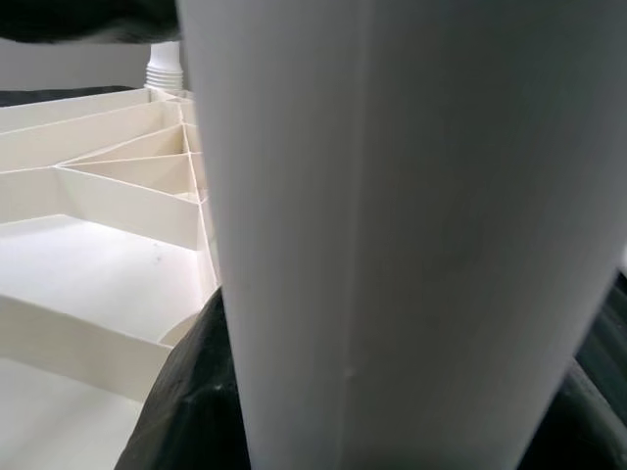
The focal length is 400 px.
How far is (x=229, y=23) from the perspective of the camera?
44 millimetres

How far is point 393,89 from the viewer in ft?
0.13

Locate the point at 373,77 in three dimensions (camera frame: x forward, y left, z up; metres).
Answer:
(0.040, -0.006, 0.015)

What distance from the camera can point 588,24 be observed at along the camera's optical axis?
0.120 ft

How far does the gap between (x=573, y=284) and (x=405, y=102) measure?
0.04 m

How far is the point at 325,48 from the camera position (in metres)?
0.04

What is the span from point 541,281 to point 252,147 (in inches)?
1.57

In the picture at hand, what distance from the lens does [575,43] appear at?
3.8 centimetres

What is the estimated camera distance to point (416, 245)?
0.151ft

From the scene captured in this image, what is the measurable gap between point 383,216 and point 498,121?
15 mm

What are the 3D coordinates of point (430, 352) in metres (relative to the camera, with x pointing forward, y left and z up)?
(0.052, -0.015, -0.016)

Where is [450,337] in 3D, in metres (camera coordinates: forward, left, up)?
(0.052, -0.018, -0.014)

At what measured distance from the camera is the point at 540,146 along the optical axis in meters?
0.04

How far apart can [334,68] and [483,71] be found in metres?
0.01

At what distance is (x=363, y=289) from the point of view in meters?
0.05

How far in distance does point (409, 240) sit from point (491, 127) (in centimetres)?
1.5

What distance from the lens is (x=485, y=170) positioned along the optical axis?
0.04m
